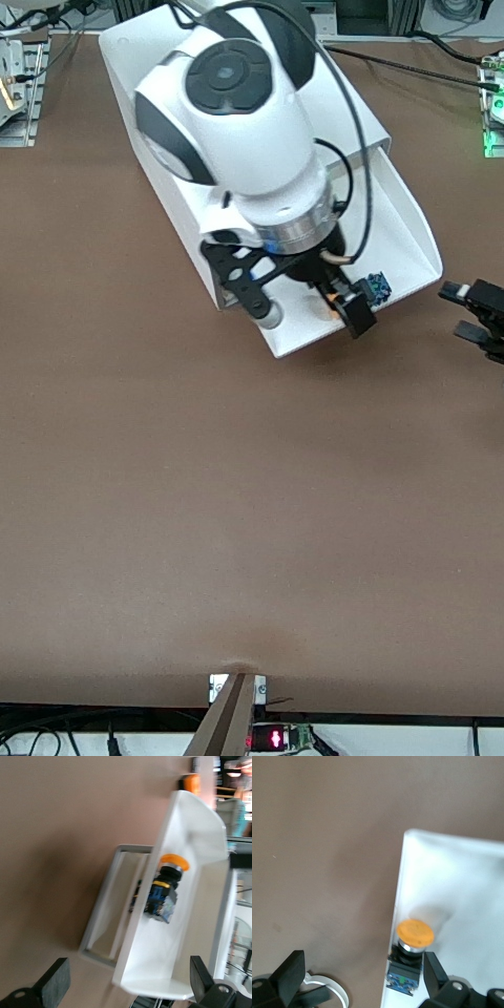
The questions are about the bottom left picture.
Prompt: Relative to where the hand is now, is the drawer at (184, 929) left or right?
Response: Right, I think.

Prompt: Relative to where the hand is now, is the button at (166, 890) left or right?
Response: Right, I think.

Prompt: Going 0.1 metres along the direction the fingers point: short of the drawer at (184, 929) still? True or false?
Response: True.

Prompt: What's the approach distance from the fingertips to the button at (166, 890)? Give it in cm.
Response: Around 14.0 centimetres to go.

